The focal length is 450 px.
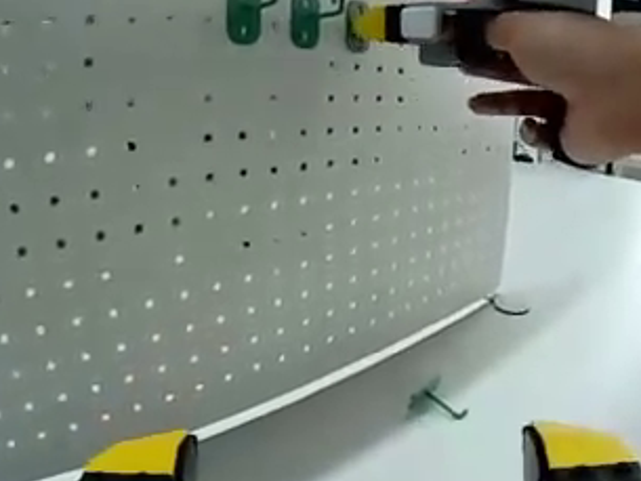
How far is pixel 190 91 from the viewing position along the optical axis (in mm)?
263

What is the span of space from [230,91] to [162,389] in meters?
0.215

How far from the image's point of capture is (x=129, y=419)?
0.945ft

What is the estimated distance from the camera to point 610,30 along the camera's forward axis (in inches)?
6.29

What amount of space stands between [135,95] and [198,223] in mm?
94

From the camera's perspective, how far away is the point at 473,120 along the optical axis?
17.76 inches

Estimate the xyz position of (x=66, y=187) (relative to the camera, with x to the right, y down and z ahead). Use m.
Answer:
(-0.150, -0.029, 0.230)

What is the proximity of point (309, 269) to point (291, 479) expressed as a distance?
0.167 metres

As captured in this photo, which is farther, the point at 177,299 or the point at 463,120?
the point at 463,120

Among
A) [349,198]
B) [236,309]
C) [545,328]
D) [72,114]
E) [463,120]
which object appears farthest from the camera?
[545,328]

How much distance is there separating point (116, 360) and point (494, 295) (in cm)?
48.8

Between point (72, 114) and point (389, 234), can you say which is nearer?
point (72, 114)

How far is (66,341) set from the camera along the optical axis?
0.249m

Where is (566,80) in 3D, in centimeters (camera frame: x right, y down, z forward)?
(11.8, -7.7, 18.2)

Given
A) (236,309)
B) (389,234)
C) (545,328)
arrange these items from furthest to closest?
(545,328) > (389,234) > (236,309)

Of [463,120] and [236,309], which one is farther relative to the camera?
[463,120]

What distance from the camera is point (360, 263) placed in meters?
0.394

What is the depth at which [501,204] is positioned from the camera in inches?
20.78

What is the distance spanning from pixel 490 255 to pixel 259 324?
33.4cm

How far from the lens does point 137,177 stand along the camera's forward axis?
25.7cm

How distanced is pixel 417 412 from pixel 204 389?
7.08 inches

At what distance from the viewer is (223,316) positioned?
320 mm

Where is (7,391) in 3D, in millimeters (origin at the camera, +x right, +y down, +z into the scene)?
(-207, 99, 226)
